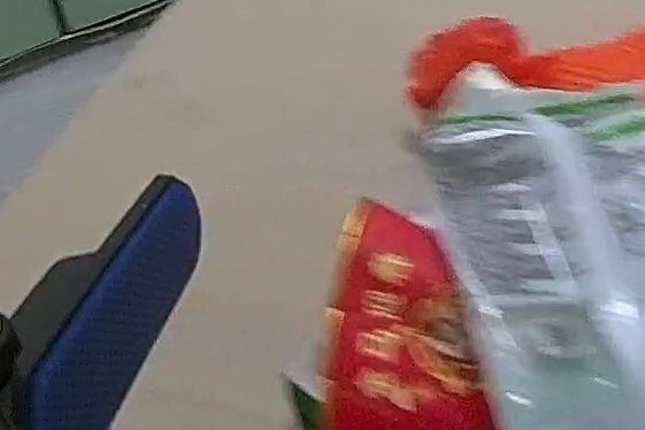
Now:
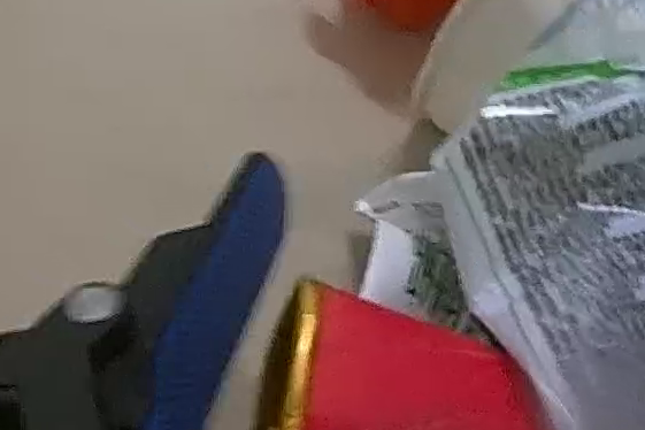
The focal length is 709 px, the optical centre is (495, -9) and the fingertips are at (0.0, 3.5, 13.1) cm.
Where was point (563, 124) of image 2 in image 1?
[477, 143]
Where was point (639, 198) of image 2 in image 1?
[508, 176]
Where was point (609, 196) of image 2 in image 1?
[494, 175]
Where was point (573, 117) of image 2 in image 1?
[482, 140]
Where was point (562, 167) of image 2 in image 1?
[468, 162]
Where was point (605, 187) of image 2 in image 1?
[491, 171]
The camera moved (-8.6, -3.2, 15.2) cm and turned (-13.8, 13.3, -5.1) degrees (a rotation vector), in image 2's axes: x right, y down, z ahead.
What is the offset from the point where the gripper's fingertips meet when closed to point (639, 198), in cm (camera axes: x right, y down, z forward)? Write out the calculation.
In image 1: (508, 176)
Lens distortion: small
With the camera's turn undone = (508, 176) rotated by (13.8, -13.3, 5.1) degrees = (334, -4)
Disparity in x = 334 - 639 = -305 px
Pixels from centre = 334 - 495 = -161 px
Depth = (focal length * move right - pixels from centre * move ahead) / disparity = (709 * (-8.6) - (-161) * 15.2) / (-305) = (-6097.4 - (-2447.2)) / (-305) = -3650.2 / (-305) = 12.0 cm
Right of the camera: about 2.6 cm
Down from the camera: about 3.7 cm
Offset = (right, down, depth) - fingertips = (2.6, 3.7, 12.0) - (0.0, 3.5, 13.1) = (2.6, 0.2, -1.1) cm
Between the fingers? maybe
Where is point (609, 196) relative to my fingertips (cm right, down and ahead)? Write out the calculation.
In image 1: (494, 175)
Lens distortion: small
With the camera's turn undone = (494, 175) rotated by (13.8, -13.3, 5.1) degrees = (320, -6)
Disparity in x = 320 - 609 = -289 px
Pixels from centre = 320 - 495 = -175 px
Depth = (focal length * move right - pixels from centre * move ahead) / disparity = (709 * (-8.6) - (-175) * 15.2) / (-289) = (-6097.4 - (-2660)) / (-289) = -3437.4 / (-289) = 11.9 cm
Right of the camera: about 2.0 cm
Down from the camera: about 3.6 cm
Offset = (right, down, depth) - fingertips = (2.0, 3.6, 11.9) - (0.0, 3.5, 13.1) = (2.0, 0.1, -1.2) cm
Between the fingers? maybe
